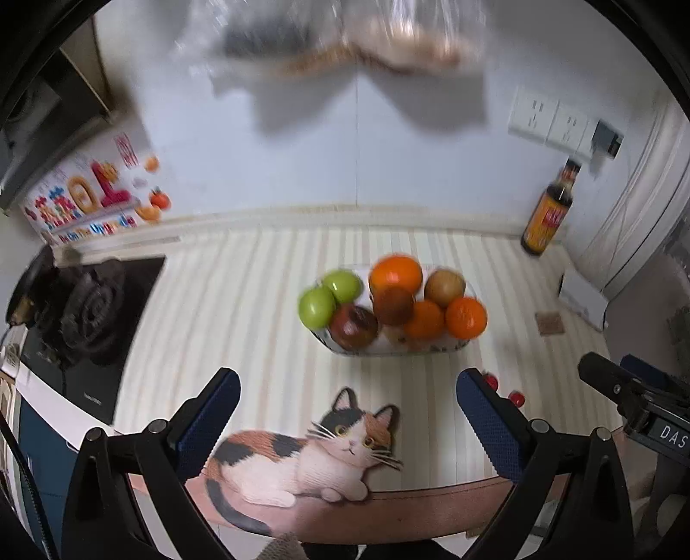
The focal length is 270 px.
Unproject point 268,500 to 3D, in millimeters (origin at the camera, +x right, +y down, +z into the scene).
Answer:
(-107, 281, 264)

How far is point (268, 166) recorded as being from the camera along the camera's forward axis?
1.418ft

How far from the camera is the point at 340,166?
1.432ft

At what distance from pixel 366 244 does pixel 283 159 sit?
9.01 inches

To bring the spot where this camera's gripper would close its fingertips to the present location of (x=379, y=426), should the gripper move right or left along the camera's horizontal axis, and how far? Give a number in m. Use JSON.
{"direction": "right", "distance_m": 0.045}

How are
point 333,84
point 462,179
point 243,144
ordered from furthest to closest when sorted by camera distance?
point 462,179 → point 243,144 → point 333,84

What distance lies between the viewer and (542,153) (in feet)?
1.168

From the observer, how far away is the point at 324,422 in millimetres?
333

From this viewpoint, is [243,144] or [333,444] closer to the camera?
[333,444]

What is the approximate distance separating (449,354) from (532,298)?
23.4cm

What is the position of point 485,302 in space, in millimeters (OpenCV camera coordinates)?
(252, 19, 436)

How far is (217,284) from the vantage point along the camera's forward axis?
469 mm

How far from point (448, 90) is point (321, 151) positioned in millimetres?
239

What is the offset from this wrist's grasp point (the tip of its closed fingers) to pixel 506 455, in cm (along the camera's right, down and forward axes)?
(5.1, 1.8, -6.9)

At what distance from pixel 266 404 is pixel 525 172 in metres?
0.625

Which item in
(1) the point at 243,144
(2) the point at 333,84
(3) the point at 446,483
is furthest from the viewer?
(1) the point at 243,144

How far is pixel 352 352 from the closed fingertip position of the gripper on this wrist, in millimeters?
240

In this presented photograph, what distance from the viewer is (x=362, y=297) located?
0.438 m

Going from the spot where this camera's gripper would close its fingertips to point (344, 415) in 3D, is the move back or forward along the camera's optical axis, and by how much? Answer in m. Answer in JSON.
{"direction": "forward", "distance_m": 0.208}

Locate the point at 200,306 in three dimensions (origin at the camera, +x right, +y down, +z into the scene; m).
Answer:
(-0.273, 0.027, 0.441)

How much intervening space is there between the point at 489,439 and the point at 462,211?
1.727ft

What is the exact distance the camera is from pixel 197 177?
0.436 meters

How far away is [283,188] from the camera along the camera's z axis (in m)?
0.476

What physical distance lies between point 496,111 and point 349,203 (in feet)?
1.107

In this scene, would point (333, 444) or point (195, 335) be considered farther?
point (195, 335)

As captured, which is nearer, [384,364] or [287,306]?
[384,364]

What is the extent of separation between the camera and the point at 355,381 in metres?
0.367
